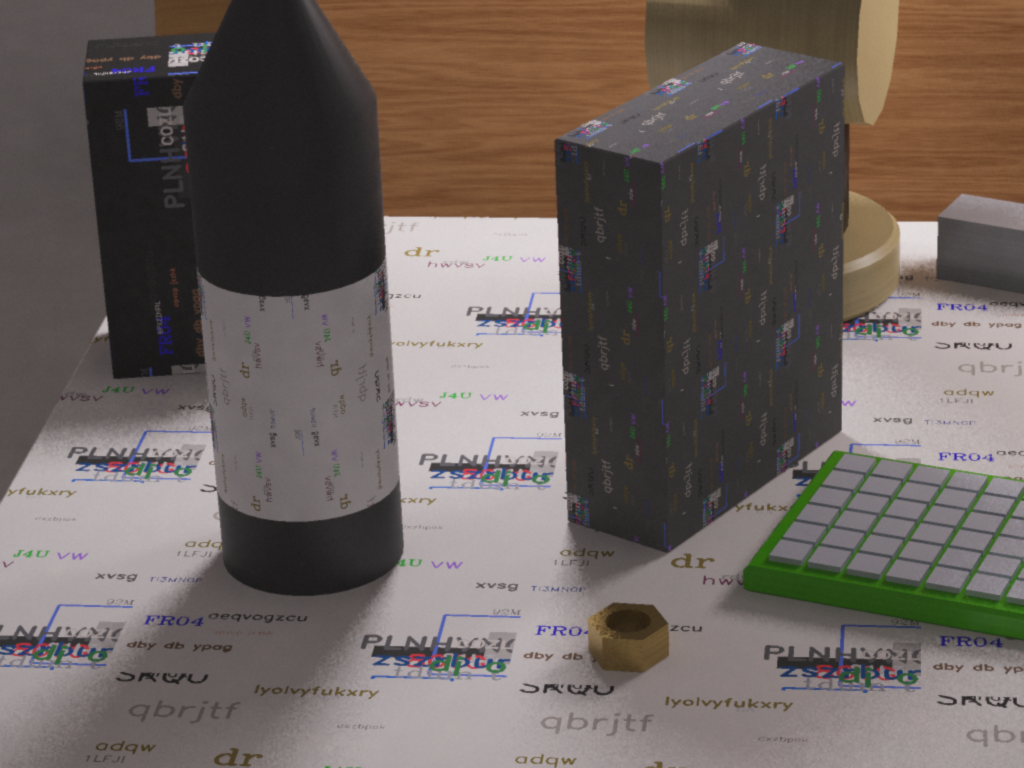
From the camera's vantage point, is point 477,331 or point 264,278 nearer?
point 264,278

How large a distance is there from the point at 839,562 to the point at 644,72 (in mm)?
780

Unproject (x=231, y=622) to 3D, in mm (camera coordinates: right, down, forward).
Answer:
(-131, 111, 1455)

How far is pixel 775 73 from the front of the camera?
1.512 meters

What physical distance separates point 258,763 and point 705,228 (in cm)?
32.8

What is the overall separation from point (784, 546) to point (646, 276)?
0.144 m

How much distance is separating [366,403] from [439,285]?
358mm

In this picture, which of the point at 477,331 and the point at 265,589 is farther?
the point at 477,331

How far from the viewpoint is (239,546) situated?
147.9 cm

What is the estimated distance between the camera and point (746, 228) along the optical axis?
1484 millimetres

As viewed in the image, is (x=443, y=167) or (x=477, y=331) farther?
(x=443, y=167)

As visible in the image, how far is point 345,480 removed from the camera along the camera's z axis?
4.770 feet

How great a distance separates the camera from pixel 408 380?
1684mm

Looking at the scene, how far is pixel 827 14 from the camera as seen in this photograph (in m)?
1.652

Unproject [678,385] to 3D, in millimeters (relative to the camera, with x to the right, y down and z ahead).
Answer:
(78, 1, 1468)

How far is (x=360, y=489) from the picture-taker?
57.50 inches

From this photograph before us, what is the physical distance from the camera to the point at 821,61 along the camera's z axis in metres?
1.524
